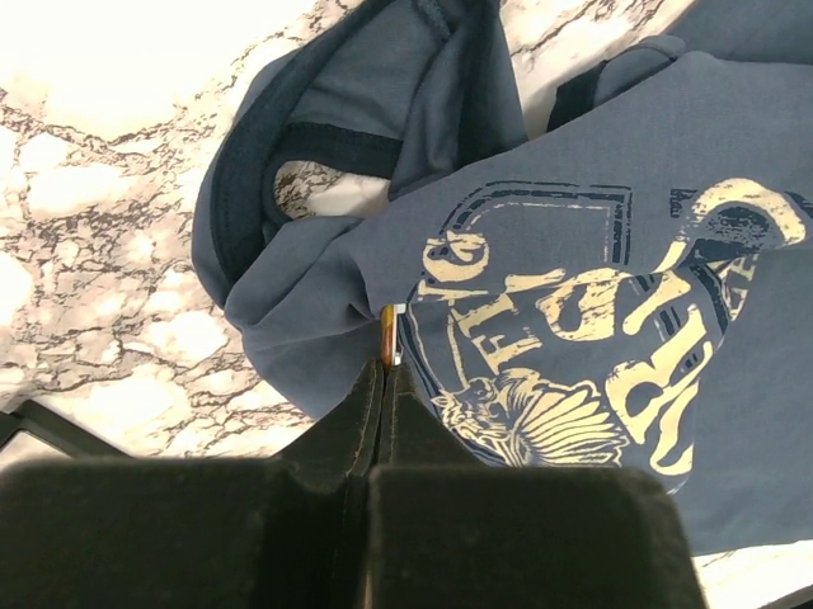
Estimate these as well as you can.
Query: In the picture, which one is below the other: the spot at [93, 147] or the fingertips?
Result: the fingertips
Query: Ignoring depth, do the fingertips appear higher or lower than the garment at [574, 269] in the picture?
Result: lower
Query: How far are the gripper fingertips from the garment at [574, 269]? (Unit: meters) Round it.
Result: 0.06 m
